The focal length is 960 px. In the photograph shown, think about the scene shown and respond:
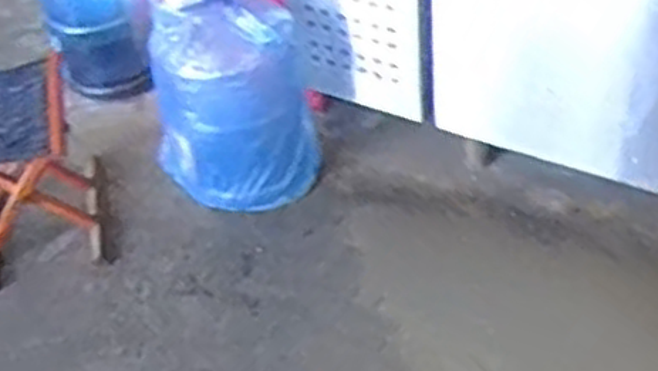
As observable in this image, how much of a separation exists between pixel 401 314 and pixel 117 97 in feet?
2.99

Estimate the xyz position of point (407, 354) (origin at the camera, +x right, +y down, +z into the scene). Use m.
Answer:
(0.140, 0.302, 1.716)

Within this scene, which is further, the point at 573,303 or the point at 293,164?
the point at 293,164

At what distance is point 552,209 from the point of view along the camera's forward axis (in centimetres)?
186.2

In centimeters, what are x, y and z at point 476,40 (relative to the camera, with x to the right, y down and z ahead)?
(27.5, -27.0, 177.9)

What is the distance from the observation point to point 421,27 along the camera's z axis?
1727mm

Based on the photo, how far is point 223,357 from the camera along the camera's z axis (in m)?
1.72

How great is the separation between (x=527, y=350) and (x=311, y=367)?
38.0 centimetres

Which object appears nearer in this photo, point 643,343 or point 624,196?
point 643,343

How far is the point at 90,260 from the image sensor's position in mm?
1865

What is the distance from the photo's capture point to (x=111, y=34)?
218.0 cm

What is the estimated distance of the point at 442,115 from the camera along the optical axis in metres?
1.91

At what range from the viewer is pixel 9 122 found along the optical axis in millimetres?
1805

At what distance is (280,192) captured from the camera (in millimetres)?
1952

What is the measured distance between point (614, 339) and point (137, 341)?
841 millimetres

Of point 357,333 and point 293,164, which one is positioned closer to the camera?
point 357,333

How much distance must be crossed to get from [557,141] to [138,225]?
85.3 centimetres

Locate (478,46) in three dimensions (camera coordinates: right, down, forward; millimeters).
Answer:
(280, -261, 1791)

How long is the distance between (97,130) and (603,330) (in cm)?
127.2

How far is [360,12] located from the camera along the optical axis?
5.756ft

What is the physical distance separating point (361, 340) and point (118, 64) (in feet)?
3.02
